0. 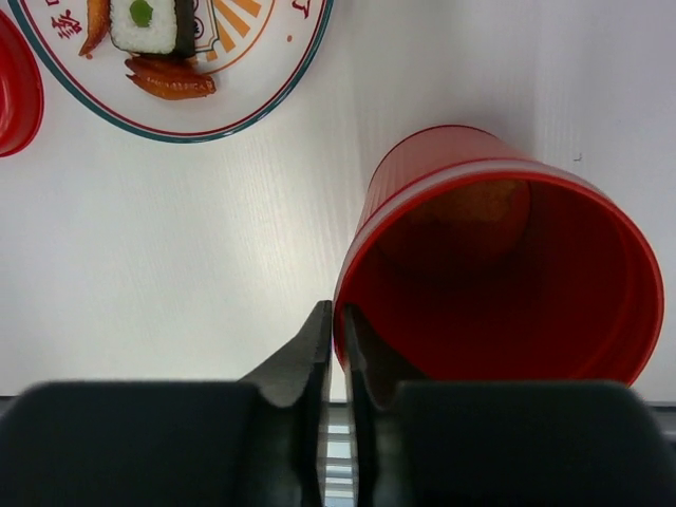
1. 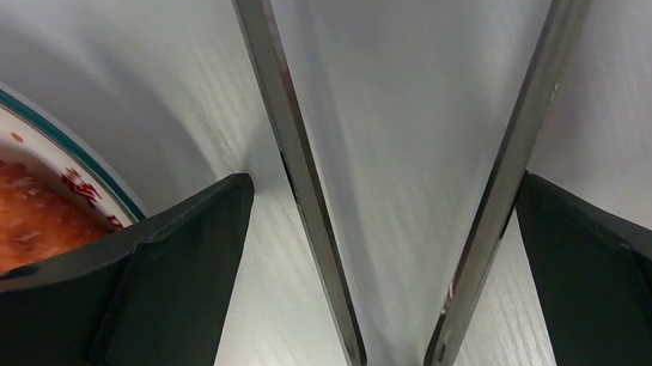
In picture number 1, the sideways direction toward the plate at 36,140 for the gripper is left.
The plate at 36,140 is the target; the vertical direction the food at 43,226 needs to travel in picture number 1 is up.
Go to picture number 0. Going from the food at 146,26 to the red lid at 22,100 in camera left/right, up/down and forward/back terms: 0.10 metres to the left, 0.02 metres down and 0.04 metres forward.
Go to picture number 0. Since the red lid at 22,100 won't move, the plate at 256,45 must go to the left in the image to meet it.
